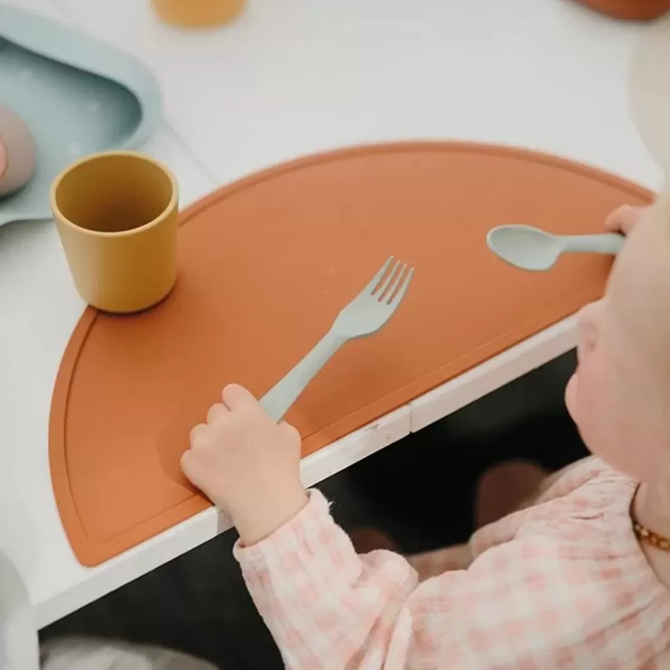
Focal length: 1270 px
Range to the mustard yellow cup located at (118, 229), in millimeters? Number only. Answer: 743
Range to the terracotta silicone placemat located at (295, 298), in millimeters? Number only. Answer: 757
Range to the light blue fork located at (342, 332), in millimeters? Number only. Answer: 719
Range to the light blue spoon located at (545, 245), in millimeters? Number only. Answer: 765
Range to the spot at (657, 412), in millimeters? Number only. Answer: 594
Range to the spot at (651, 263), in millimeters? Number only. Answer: 573
